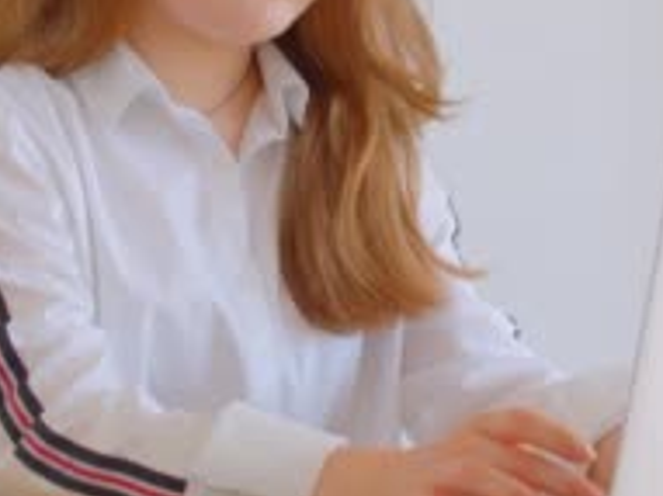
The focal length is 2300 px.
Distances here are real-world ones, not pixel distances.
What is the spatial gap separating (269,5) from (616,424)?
39 centimetres

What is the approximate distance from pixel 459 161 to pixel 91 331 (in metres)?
1.84

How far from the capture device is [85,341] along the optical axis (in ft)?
4.77

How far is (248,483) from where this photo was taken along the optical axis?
1267 mm

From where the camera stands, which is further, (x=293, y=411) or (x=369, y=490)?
(x=293, y=411)

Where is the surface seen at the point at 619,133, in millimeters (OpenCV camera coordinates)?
(414, -165, 3311)

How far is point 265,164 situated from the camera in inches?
70.8

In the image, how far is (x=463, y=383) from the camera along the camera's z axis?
175cm

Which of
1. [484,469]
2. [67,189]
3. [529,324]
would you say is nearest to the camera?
[484,469]

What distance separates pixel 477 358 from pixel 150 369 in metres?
0.25

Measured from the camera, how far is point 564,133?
10.8 ft

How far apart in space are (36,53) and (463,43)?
1.62 metres

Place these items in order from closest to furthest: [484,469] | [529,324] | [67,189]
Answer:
[484,469] < [67,189] < [529,324]

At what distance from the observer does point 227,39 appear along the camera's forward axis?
168cm

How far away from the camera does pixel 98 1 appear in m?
1.69

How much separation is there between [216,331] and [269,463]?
0.46m

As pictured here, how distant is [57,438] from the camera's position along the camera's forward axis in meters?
1.38

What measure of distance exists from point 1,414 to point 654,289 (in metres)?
0.60

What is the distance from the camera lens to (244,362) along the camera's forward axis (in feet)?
5.63

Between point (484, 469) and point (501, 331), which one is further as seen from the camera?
point (501, 331)

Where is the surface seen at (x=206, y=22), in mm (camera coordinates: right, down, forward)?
(-90, -163, 1654)

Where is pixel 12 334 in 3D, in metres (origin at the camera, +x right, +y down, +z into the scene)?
(-0.20, 0.05, 1.46)

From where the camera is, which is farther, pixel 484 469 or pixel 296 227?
pixel 296 227
